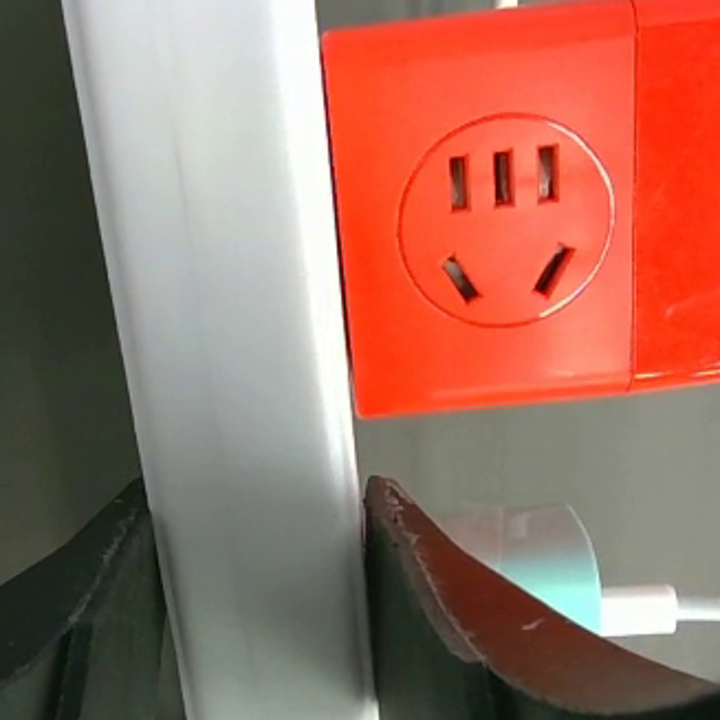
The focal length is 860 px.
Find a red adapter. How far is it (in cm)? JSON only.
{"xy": [540, 157], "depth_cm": 12.3}
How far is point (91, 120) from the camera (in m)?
0.104
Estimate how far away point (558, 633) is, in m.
0.083
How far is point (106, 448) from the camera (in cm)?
17.4
